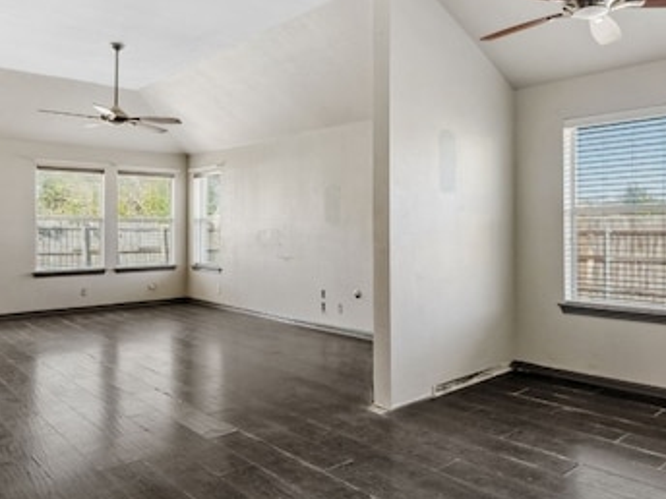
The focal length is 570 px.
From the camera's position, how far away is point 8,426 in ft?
13.2

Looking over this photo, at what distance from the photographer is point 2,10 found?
512cm

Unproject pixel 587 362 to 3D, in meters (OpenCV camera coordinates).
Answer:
(2.08, 0.92, 4.44)

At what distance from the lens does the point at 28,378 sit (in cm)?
524

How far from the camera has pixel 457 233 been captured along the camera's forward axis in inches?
173

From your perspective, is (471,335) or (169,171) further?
(169,171)

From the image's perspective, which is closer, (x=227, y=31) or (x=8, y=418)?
(x=8, y=418)

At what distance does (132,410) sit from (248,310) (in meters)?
4.23

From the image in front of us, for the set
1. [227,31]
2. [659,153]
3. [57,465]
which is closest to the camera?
[57,465]

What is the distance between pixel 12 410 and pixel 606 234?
457 centimetres

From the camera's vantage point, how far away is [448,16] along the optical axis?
425 cm

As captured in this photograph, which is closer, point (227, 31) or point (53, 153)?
point (227, 31)

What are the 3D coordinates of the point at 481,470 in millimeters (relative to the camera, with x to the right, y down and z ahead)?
(803, 1176, 3006)

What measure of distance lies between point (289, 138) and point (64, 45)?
267 cm

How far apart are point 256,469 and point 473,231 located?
2447 millimetres

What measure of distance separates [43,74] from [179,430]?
5376mm

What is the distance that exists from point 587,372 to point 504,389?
72cm

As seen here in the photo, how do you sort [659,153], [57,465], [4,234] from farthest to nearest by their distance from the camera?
[4,234] → [659,153] → [57,465]

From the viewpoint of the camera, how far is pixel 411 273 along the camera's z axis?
4048mm

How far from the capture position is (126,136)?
8994mm

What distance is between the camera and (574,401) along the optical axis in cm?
405

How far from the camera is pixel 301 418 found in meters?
3.95

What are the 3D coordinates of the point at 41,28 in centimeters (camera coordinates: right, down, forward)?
(-263, -205, 552)
